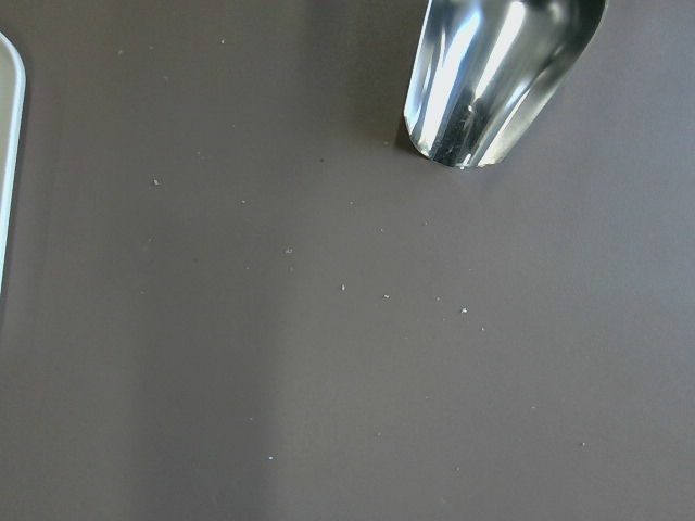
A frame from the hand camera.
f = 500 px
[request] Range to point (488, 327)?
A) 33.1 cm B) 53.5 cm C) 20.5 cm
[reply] A
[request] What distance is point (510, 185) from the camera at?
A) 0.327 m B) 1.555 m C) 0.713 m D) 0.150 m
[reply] A
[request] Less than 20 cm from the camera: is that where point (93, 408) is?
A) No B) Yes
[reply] A
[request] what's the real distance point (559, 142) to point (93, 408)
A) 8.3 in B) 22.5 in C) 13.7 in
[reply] C
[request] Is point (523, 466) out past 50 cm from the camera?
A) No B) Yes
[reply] A
